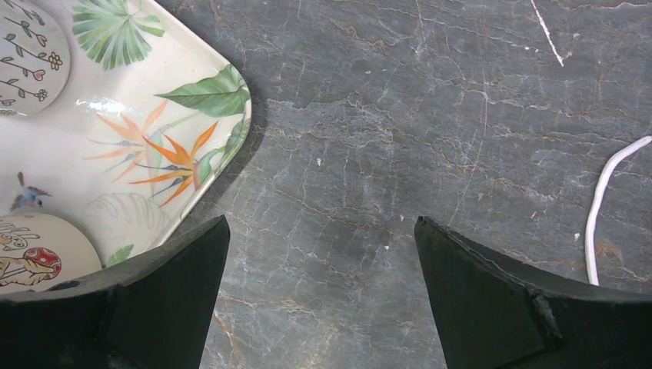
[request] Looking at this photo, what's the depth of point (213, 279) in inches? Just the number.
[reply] 5.1
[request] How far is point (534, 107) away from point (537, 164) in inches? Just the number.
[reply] 1.6
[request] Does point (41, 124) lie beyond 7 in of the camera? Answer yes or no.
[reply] Yes
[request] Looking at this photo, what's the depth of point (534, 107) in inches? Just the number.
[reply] 9.3
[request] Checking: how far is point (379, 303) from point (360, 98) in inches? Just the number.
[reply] 5.9
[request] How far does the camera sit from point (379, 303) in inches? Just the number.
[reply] 9.5
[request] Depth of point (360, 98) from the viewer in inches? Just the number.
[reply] 9.6
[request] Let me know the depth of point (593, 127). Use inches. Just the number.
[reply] 9.2
